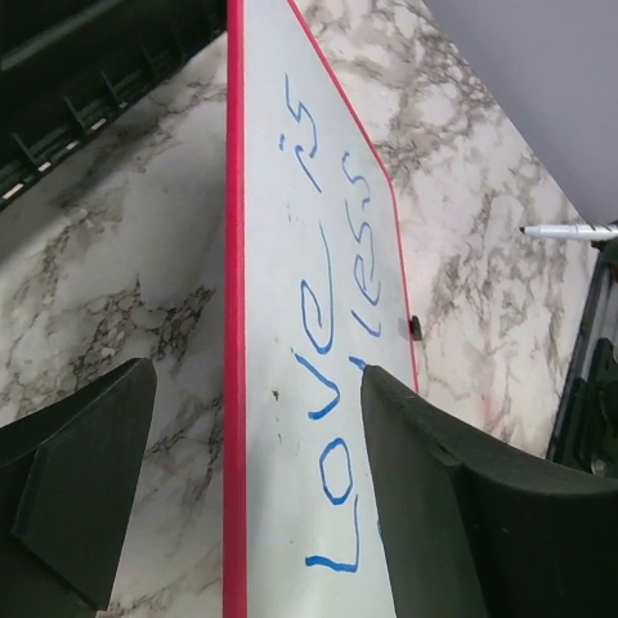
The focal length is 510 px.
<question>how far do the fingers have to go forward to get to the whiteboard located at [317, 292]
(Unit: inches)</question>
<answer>3.4 in</answer>
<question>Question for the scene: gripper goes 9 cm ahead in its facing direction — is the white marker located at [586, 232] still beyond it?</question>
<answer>Yes</answer>
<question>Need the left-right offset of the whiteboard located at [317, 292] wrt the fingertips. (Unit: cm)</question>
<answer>Right by 2.8 cm</answer>
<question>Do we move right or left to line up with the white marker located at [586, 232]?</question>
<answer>Right</answer>
